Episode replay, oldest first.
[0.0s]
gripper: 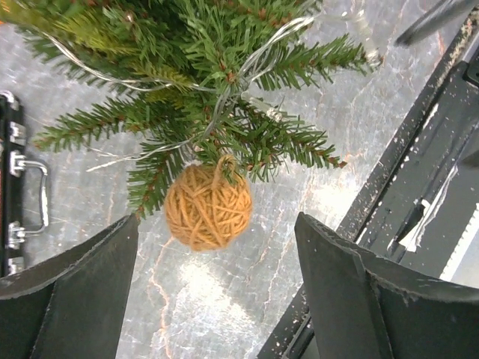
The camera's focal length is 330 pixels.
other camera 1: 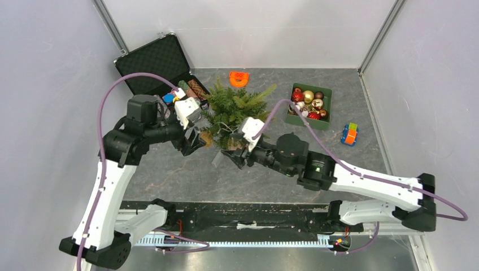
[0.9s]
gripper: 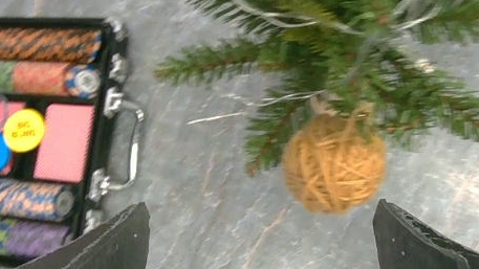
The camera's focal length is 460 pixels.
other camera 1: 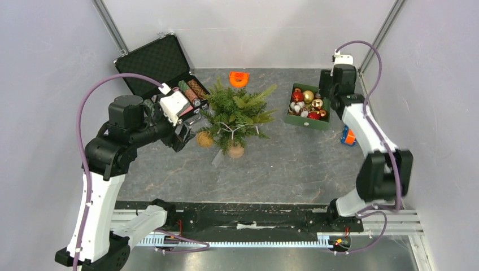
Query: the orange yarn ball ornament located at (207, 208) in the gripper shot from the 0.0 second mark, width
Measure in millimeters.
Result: 51 millimetres.
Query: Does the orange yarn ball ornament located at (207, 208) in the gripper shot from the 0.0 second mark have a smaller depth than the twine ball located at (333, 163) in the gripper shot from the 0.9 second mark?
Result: Yes.
